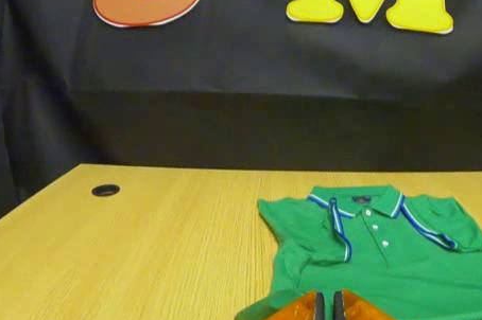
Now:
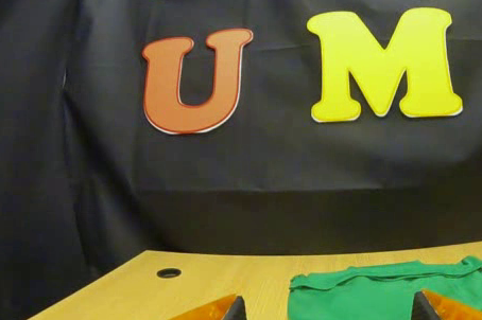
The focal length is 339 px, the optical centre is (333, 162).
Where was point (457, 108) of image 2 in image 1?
[446, 27]
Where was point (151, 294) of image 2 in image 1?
[86, 216]
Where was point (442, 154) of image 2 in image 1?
[424, 71]
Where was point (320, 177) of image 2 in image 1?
[286, 83]
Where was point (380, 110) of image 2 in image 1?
[364, 16]
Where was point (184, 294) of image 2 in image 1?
[124, 215]
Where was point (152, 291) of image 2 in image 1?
[88, 214]
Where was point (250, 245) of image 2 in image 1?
[198, 158]
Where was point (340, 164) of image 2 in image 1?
[311, 71]
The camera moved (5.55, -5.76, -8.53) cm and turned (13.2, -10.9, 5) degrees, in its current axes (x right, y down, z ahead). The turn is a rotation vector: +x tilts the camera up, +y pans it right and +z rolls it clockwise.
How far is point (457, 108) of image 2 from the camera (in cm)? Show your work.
In image 1: (446, 27)
Lens distortion: too large to triangulate
Depth: about 74.5 cm
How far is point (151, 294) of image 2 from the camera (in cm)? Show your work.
In image 1: (86, 216)
Lens distortion: too large to triangulate
Depth: about 50.8 cm
